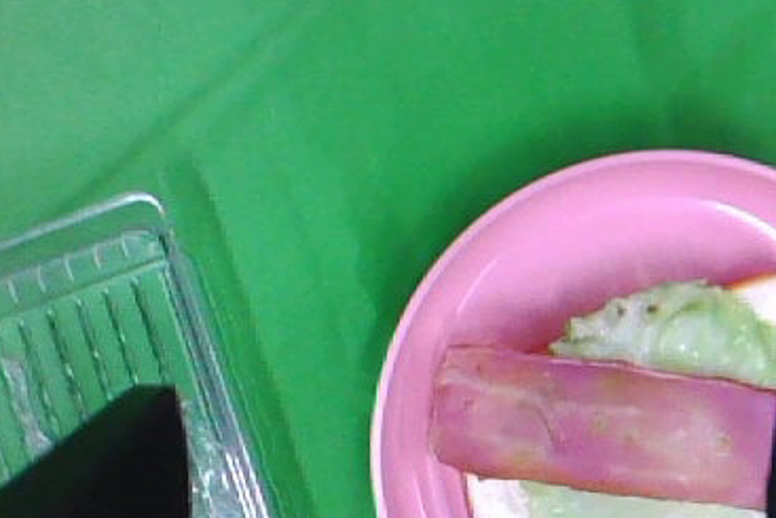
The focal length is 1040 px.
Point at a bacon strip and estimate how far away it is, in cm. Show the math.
Location: (605, 423)
Endpoints: (593, 489), (609, 365)
Apparent size = √((609 - 593)² + (489 - 365)²) = 125 px
Real size ≈ 4.3 cm
Distance from the camera = focal length × real size / apparent size = 1040 × 4.3 / 125 = 35.8 cm
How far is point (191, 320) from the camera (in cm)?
39.4
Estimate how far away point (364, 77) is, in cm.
40.5
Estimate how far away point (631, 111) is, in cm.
40.5
